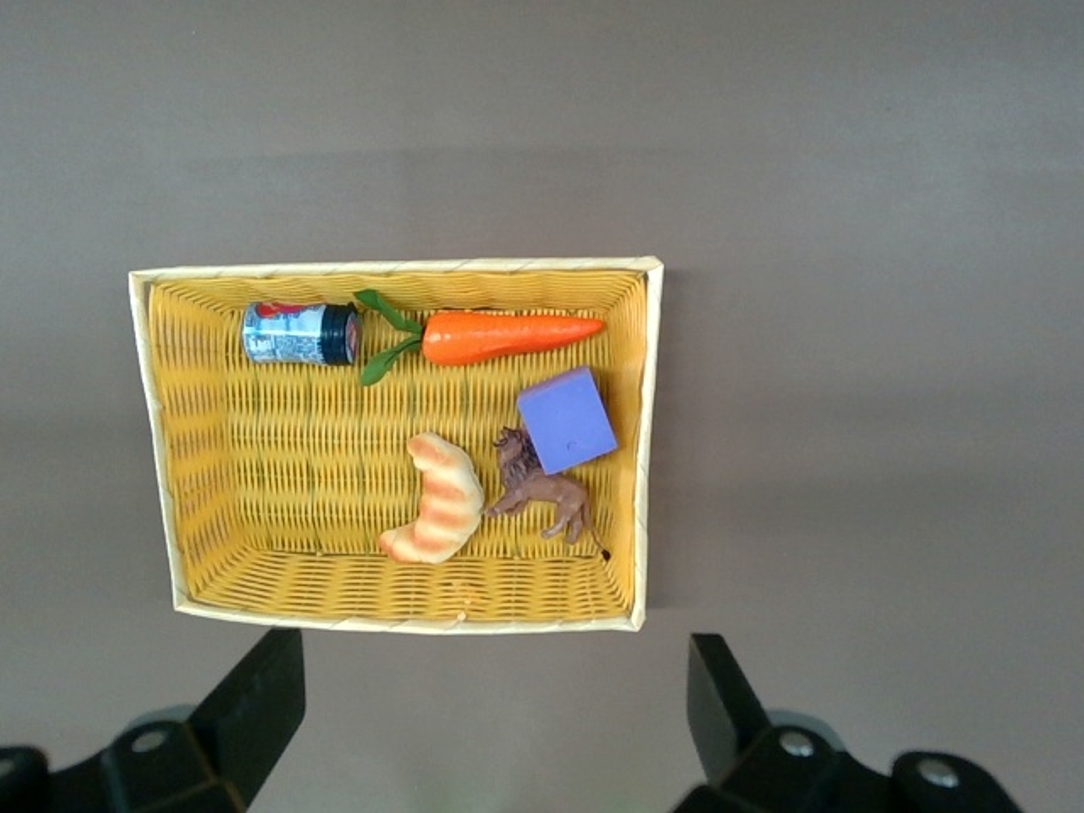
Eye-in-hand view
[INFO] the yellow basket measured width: 38.6 centimeters
